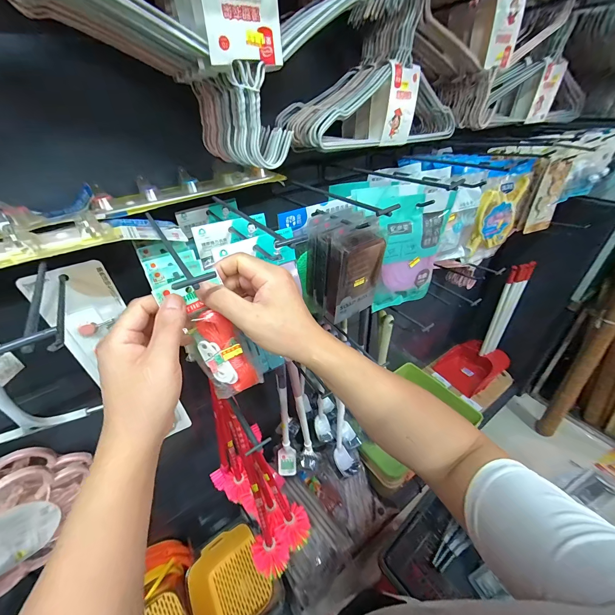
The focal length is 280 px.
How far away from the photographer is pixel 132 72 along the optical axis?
1.357ft

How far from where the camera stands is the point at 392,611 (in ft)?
0.977

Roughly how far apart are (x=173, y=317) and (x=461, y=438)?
332 mm

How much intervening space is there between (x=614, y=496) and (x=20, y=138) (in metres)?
1.326

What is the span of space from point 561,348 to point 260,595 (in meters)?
1.974

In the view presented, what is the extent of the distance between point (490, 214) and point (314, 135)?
446 millimetres

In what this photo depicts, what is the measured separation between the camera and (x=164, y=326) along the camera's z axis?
0.815ft

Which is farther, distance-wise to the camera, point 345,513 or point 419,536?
point 345,513

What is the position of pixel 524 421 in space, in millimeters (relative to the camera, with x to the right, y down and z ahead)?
(1359, 714, 1767)

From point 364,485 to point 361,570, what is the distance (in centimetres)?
40.4

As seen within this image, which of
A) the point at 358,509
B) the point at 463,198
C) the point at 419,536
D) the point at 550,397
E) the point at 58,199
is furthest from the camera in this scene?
the point at 550,397

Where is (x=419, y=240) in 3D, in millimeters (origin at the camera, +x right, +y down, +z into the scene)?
(202, -121, 507)

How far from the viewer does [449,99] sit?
2.284 ft

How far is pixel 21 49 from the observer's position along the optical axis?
34.4cm

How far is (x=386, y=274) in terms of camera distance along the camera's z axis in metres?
0.527

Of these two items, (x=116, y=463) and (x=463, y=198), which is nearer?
(x=116, y=463)

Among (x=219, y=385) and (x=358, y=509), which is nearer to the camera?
(x=219, y=385)

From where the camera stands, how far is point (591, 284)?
4.386 ft

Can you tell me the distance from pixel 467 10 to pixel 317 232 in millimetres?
599

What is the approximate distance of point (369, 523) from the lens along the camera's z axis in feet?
3.596

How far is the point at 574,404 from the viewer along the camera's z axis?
1787 millimetres

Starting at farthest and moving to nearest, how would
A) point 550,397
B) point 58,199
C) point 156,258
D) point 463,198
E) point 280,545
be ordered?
point 550,397
point 280,545
point 463,198
point 58,199
point 156,258

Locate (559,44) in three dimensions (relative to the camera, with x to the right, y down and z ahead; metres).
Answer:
(0.627, -0.654, 0.704)
